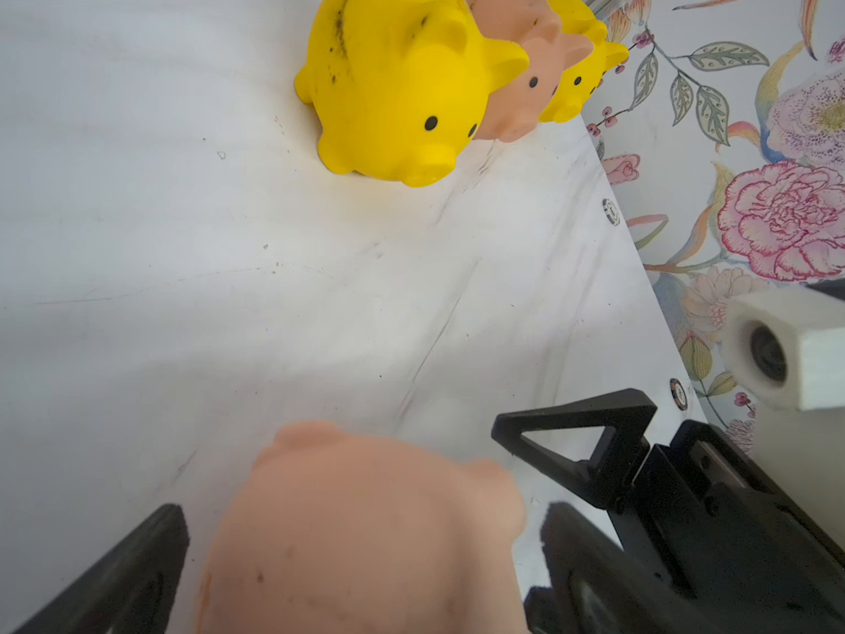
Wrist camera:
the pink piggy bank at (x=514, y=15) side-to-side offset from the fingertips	100 mm right.
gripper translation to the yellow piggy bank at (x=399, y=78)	16 mm right, then 102 mm up, then 146 mm forward.
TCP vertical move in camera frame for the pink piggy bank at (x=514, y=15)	Up.
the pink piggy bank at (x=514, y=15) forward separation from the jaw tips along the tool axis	249 mm.
